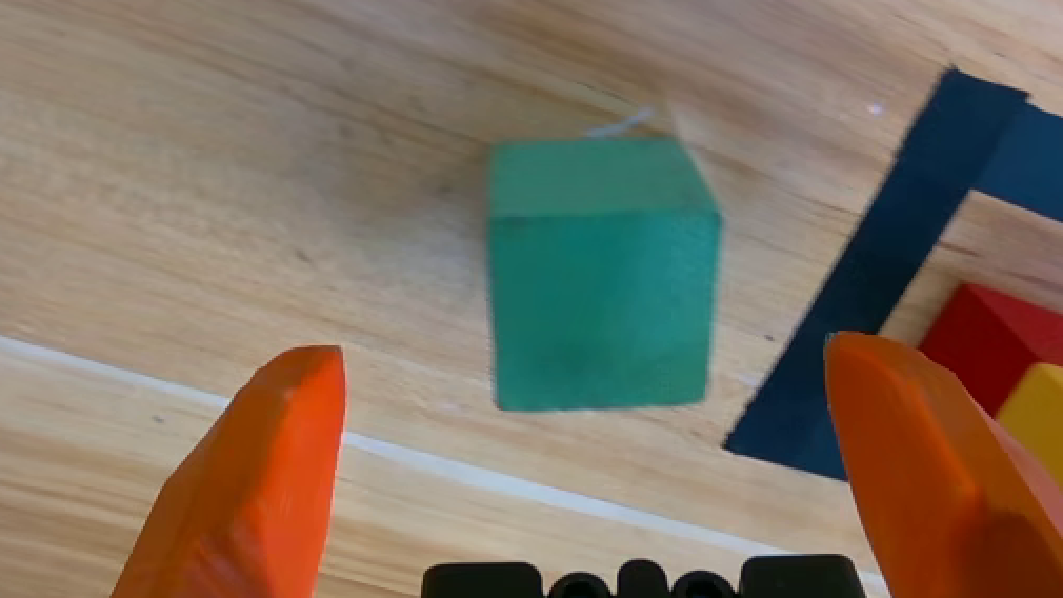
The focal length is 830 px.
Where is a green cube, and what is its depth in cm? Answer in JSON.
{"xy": [600, 274], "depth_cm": 14.3}
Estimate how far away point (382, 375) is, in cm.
20.1
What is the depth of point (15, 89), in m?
0.165
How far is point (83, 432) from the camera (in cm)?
20.7
